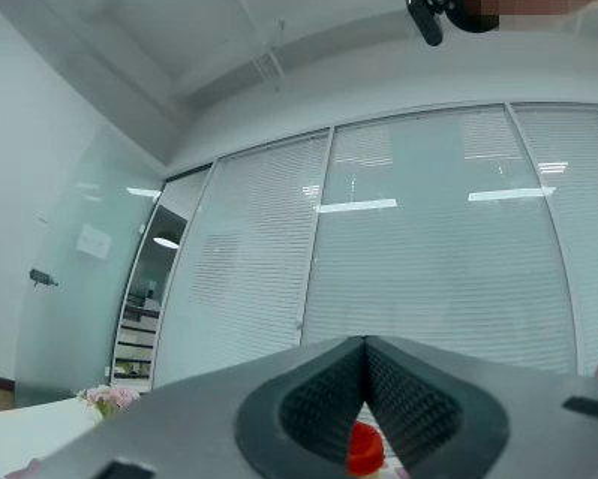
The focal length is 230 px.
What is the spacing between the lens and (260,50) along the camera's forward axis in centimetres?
174.5

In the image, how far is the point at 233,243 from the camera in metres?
1.410

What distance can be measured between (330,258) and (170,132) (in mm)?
2611

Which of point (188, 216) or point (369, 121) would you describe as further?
point (188, 216)

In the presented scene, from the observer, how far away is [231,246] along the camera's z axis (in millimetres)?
1405

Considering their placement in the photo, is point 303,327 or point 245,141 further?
point 245,141

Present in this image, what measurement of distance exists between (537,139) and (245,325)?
5.736 ft

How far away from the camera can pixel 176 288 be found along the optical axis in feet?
5.072

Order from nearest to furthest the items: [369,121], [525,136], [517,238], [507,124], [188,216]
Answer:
[517,238] → [525,136] → [507,124] → [369,121] → [188,216]

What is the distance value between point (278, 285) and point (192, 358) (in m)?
0.713

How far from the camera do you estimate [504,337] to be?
544 millimetres

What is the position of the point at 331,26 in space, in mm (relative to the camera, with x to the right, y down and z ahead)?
(164, -1733, 1394)

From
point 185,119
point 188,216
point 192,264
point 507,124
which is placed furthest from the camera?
point 185,119

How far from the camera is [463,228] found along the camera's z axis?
0.747 meters

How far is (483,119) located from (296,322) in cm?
140.5

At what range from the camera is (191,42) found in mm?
1883

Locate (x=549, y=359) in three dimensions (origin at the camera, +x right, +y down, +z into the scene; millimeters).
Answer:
(804, 447, 423)

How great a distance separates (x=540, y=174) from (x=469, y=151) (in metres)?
0.354

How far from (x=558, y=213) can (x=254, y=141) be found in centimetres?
194.0

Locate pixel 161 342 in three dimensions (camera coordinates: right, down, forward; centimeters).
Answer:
(-95.4, 68.7, 143.9)

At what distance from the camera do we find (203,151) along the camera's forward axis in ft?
6.941

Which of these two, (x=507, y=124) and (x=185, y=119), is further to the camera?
(x=185, y=119)

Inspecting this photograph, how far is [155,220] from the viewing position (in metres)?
2.352
